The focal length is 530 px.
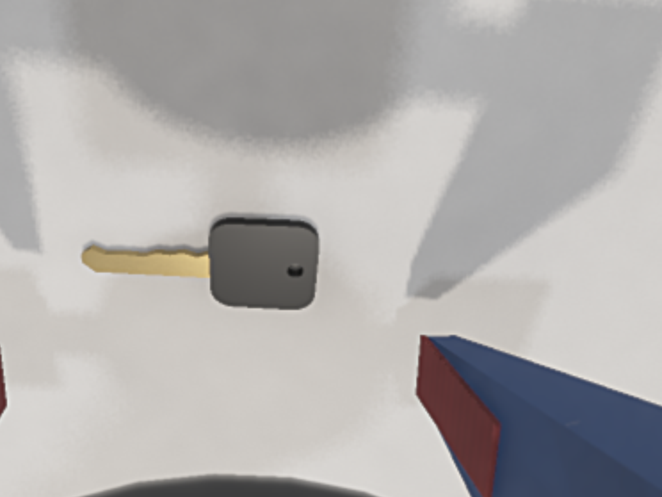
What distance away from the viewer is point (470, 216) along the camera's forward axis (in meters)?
0.125

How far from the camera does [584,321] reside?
0.147 metres

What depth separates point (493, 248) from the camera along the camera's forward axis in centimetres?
13.1

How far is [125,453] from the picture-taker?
180 millimetres

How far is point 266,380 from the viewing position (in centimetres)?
15.8

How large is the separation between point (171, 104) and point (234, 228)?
0.032 meters

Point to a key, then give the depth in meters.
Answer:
(234, 262), 0.126 meters

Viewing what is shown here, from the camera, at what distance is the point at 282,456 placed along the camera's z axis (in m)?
0.182

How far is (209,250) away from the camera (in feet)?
0.404

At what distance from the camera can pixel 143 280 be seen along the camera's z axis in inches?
5.18

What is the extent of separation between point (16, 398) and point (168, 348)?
60 millimetres

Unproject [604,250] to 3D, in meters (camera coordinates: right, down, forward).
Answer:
(0.058, 0.000, 0.133)

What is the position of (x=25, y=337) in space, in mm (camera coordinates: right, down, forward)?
(-89, 27, 143)
